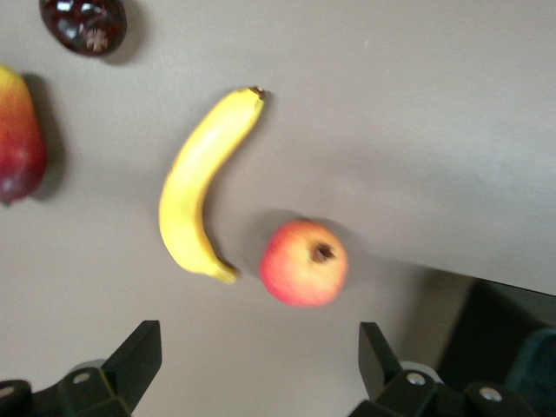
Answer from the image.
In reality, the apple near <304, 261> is 7.4 cm wide.
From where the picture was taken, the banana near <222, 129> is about 28.5 cm away.
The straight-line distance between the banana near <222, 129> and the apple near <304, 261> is 13.0 cm.
